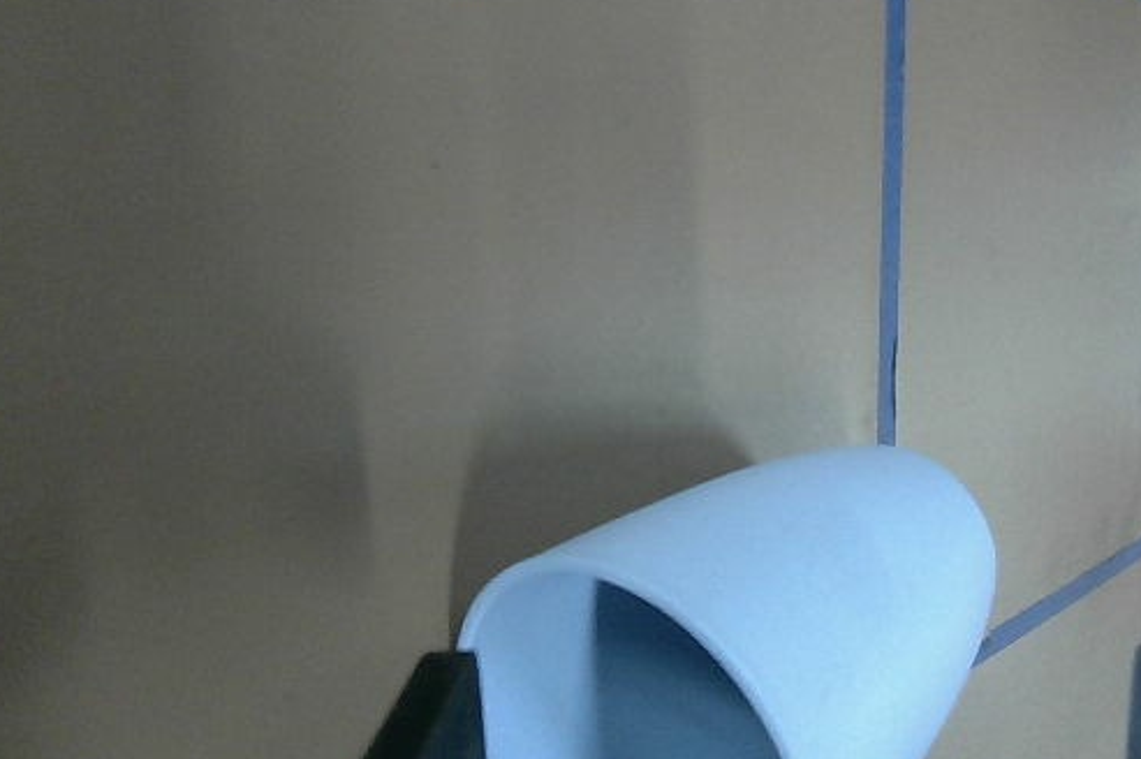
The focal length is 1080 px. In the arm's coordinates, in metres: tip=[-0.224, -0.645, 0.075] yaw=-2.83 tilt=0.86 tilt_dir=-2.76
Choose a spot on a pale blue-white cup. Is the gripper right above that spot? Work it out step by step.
Pale blue-white cup: pixel (741, 612)
Where the gripper would land: (749, 651)
Gap right in the image ≈ 0.004 m
Gap up in the image ≈ 0.004 m
Image right, in the arm's axes = (cos(yaw), sin(yaw)) = (cos(-2.83), sin(-2.83)) = (-0.952, -0.307)
Image up, in the arm's axes = (-sin(yaw), cos(yaw)) = (0.307, -0.952)
Move = gap right · image right + gap up · image up = 0.004 · (-0.952, -0.307) + 0.004 · (0.307, -0.952) = (-0.003, -0.005) m
Target = tip + move = (-0.224, -0.645) + (-0.003, -0.005) = (-0.227, -0.650) m
Length of the move = √((-0.003)² + (-0.005)²) = 0.006 m
Lined up (within 0.02 m)? 0.006 < 0.02, so yes
